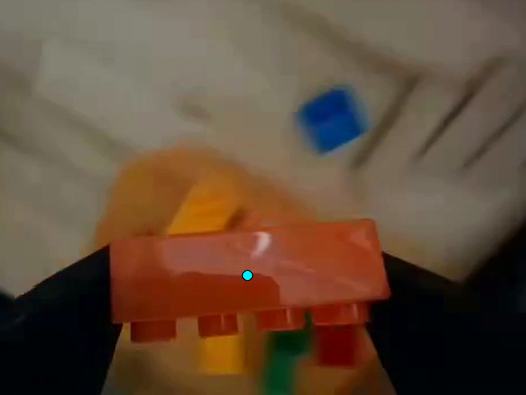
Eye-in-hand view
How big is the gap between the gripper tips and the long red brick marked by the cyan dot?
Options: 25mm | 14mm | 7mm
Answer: 25mm
